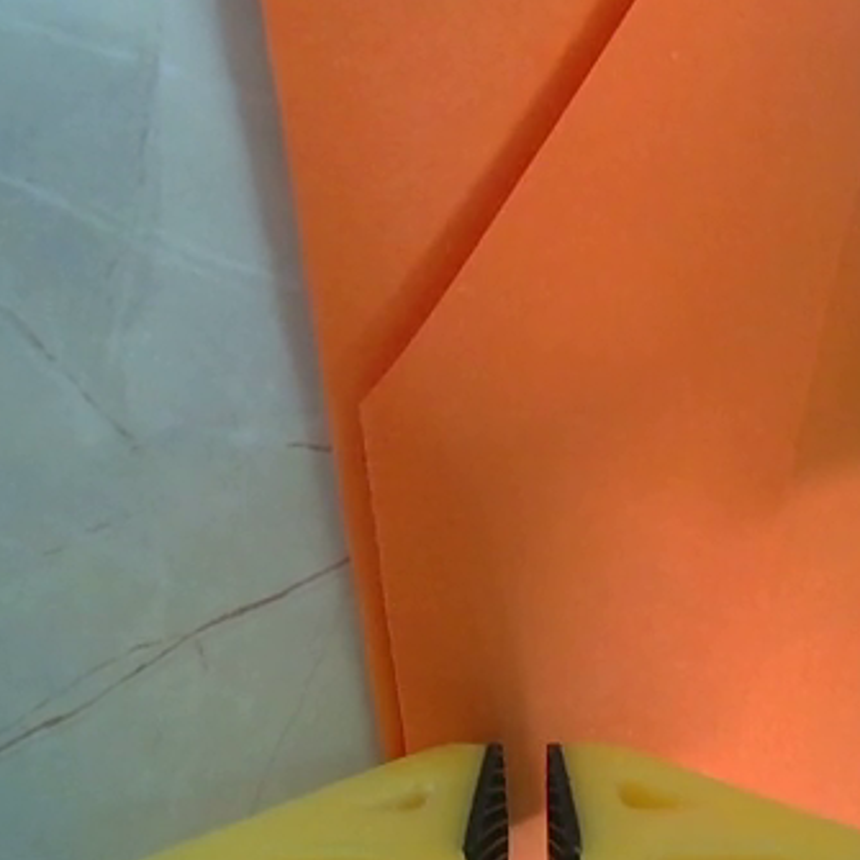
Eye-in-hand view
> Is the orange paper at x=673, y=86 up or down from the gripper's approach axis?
up
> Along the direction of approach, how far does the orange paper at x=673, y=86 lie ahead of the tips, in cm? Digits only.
2.5
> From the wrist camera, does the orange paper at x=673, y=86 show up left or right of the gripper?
right
